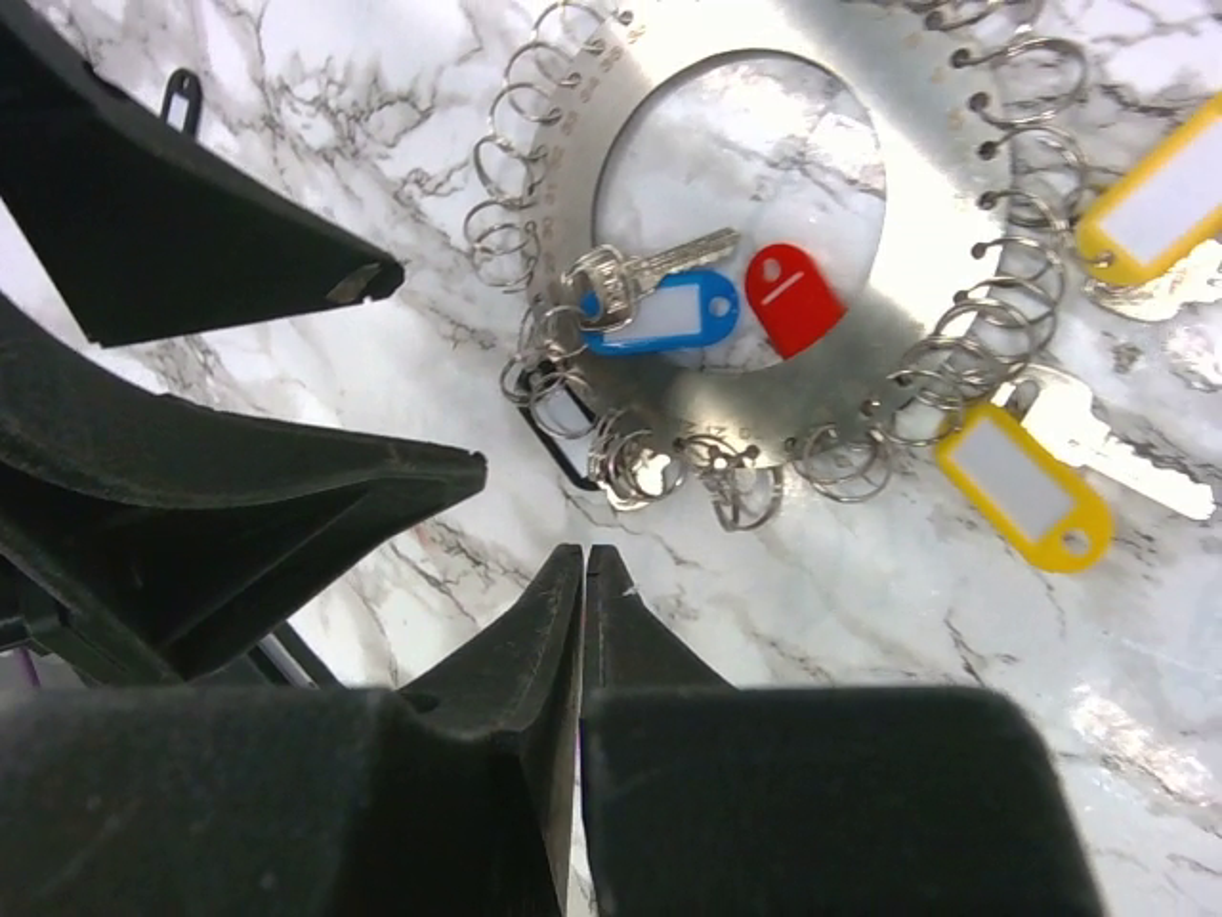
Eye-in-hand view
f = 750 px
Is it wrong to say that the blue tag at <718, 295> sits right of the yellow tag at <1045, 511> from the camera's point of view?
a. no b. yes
b
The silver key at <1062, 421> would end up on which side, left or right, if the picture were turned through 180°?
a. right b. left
b
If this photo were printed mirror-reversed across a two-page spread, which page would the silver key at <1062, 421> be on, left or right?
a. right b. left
b
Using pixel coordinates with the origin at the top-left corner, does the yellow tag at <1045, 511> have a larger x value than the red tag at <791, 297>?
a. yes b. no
a
